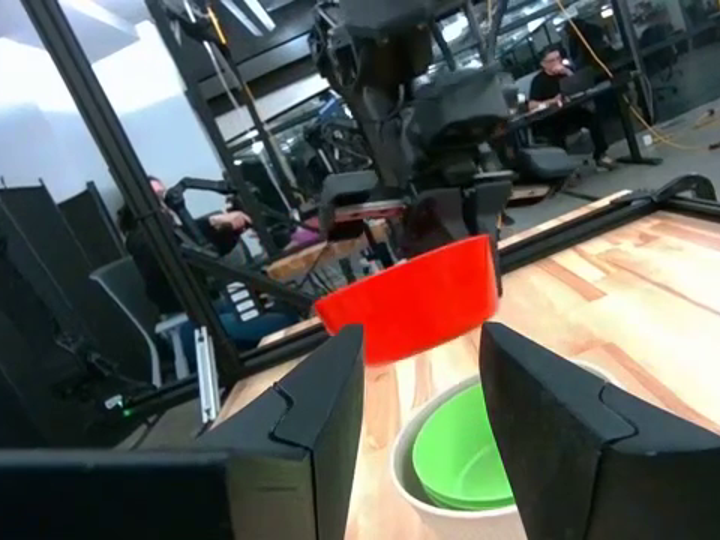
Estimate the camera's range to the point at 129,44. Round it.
~139 inches.
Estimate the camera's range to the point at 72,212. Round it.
~129 inches.
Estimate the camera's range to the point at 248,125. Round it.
~132 inches.
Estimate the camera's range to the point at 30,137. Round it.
~135 inches.
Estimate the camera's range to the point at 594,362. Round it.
~17 inches.
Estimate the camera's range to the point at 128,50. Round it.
~140 inches.
